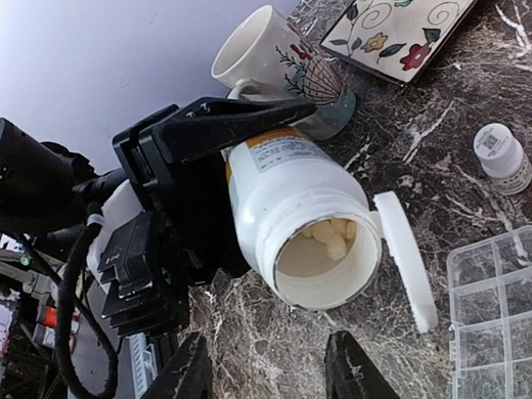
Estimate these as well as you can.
> If one sentence says the small white-capped bottle near <500, 153> is not left of centre and another says the small white-capped bottle near <500, 153> is not right of centre, which sentence is wrong, the first or the second? Return JSON.
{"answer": "the second"}
> Which border of the frame, right or left, lies nearest the small white-capped bottle near <500, 153>? Return JSON.
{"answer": "right"}
> Starting at the middle of the photo, does the path to the flowered square plate near <392, 40> head towards or away from the left border? Return JSON.
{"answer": "away from"}
